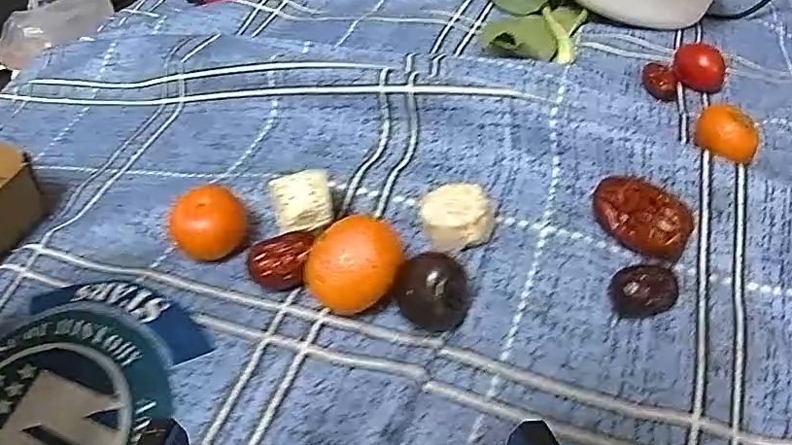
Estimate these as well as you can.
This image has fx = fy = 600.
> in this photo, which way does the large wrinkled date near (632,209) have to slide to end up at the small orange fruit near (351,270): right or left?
left
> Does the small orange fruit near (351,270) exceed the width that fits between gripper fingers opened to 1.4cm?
Yes
